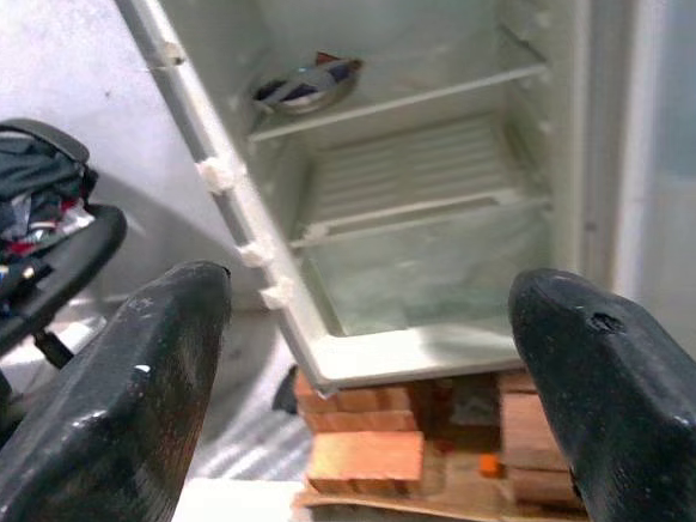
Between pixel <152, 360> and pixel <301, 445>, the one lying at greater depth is pixel <301, 445>.
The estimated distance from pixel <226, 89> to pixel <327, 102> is 13 centimetres.
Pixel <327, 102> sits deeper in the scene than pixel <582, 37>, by 20 centimetres.
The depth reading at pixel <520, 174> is 70 centimetres.
